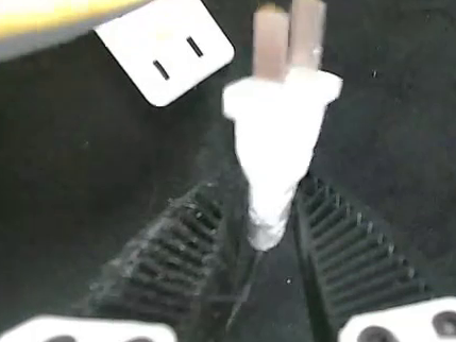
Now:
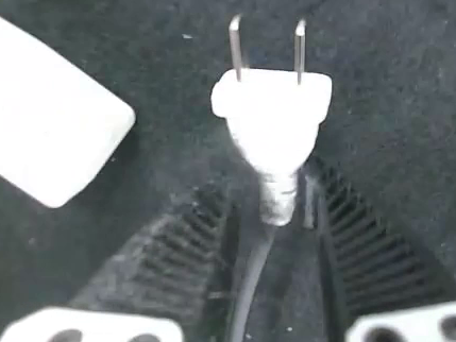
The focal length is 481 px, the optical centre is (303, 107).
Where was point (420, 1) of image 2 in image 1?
out of view
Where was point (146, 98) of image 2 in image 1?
[251, 43]
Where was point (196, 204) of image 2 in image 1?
on the gripper
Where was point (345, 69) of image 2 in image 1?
[406, 69]
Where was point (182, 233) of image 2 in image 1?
on the gripper
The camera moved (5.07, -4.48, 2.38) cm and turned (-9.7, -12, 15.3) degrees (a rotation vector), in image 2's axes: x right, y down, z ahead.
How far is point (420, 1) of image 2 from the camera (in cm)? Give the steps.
Match in image 1: out of view, so can't triangulate
Depth by eye ≈ 12.7 cm
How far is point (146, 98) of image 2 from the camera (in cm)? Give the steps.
Match in image 1: (251, 43)
Lens distortion: small
With the camera's turn undone = (251, 43) rotated by (9.7, 12, -15.3) degrees = (324, -38)
Parallax in x = 324 − 146 = 178 px
Pixels from centre = 324 − 303 = 21 px
Depth = (focal length × move right − pixels from centre × move ahead) / parallax = (481 × 5.07 − 21 × 2.38) / 178 = (2438.67 − 49.98) / 178 = 2388.69 / 178 = 13.4 cm
